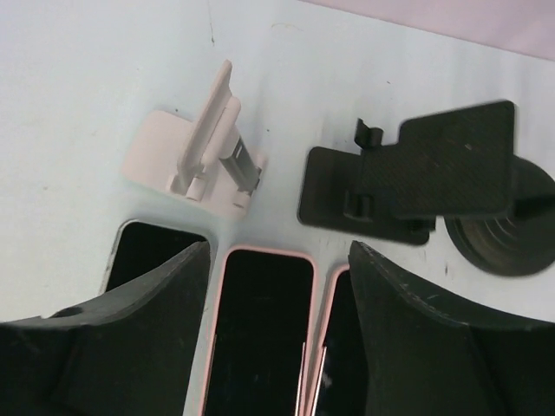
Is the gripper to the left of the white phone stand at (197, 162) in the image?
no
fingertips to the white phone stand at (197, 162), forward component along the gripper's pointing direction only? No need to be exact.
6 cm
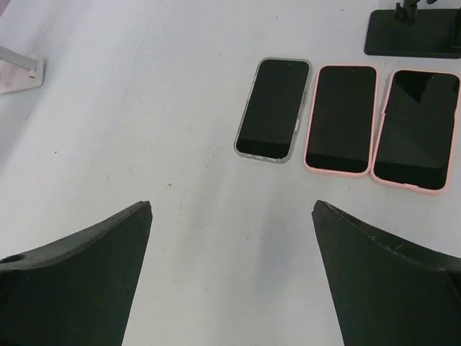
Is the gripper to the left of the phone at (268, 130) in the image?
yes
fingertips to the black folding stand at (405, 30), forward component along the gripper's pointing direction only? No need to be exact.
29 cm
